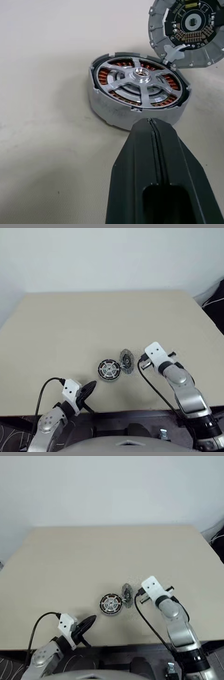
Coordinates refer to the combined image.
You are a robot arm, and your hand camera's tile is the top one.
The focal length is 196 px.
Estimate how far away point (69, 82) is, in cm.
18.1
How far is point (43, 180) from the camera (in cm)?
11.1
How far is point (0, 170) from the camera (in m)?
0.110
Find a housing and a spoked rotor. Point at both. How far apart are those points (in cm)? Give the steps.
Housing: pixel (137, 94), depth ~ 15.9 cm
Spoked rotor: pixel (141, 80), depth ~ 16.8 cm
Difference across the image ~ 1.3 cm
Depth difference = 16.8 - 15.9 = 0.9 cm
Straight-line distance = sqrt(difference across the image**2 + depth difference**2) = sqrt(1.3**2 + 0.9**2) = 1.6 cm
